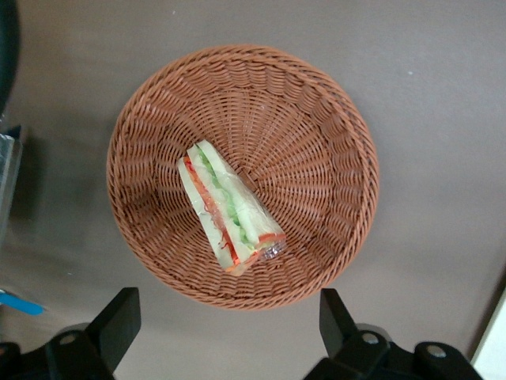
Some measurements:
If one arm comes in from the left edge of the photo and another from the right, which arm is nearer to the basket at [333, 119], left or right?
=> Right.
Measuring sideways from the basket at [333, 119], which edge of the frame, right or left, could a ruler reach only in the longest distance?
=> Left.
